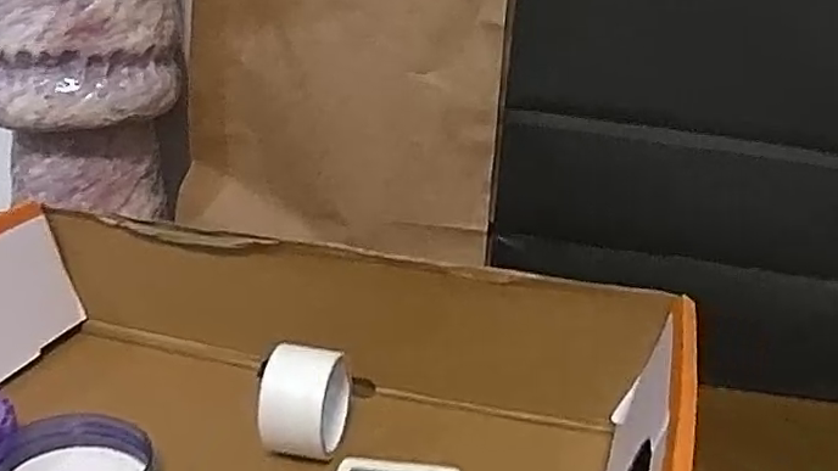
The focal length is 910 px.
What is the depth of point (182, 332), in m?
0.438
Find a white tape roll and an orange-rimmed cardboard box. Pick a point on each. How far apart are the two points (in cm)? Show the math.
White tape roll: at (305, 399), depth ≈ 35.1 cm
Orange-rimmed cardboard box: at (676, 442), depth ≈ 26.3 cm
Difference in the image plane ≈ 13.0 cm
Depth difference = 35.1 − 26.3 = 8.8 cm
Straight-line distance = √(difference in the image plane² + depth difference²) = √(13.0² + 8.8²) = 15.7 cm
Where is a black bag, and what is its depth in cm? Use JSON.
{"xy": [767, 28], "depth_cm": 40.8}
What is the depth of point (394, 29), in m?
0.483
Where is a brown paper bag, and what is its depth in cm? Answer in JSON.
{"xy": [353, 52], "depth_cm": 49.0}
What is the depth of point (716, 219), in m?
0.439
